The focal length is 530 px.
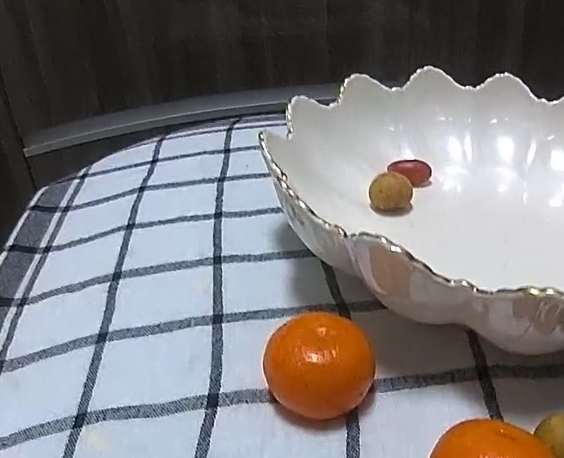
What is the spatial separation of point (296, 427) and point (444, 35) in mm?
690

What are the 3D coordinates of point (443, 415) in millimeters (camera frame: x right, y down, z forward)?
(67, 75, 202)

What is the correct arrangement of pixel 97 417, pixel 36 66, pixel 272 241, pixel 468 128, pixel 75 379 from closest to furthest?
pixel 97 417 < pixel 75 379 < pixel 272 241 < pixel 468 128 < pixel 36 66

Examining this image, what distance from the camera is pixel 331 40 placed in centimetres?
73.1

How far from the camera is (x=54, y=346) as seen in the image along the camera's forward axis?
254 millimetres

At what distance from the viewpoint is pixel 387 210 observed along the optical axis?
32.7cm

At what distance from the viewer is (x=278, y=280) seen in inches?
11.27

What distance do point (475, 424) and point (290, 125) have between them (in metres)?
0.220

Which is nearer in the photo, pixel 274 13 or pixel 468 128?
pixel 468 128

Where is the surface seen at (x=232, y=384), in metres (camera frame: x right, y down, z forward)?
(-0.022, 0.068, 0.224)

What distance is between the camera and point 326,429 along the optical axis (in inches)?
7.87

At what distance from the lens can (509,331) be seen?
183mm

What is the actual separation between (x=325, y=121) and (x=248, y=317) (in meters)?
0.154

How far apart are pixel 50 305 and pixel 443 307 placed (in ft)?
0.707

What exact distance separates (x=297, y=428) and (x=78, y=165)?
693 millimetres

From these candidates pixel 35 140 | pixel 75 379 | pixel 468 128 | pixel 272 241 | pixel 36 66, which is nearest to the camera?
pixel 75 379

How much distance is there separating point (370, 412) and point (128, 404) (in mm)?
106

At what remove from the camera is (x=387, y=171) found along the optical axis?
32.9 centimetres

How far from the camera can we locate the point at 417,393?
0.213 m

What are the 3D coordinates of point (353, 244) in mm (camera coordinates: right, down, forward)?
(27, 6, 202)

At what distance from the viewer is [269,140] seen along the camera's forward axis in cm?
28.9

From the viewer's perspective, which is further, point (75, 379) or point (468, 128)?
point (468, 128)

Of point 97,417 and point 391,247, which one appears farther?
point 97,417
